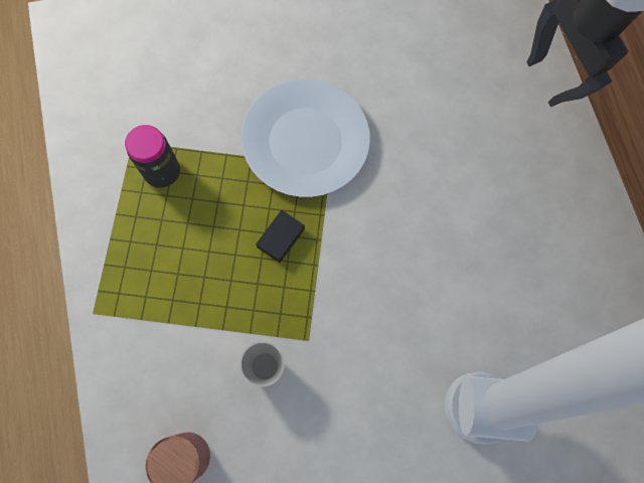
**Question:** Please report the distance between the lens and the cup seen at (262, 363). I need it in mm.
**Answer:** 928 mm

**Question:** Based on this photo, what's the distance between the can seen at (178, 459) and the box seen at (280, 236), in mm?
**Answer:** 380 mm

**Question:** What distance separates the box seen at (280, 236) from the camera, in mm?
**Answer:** 963 mm

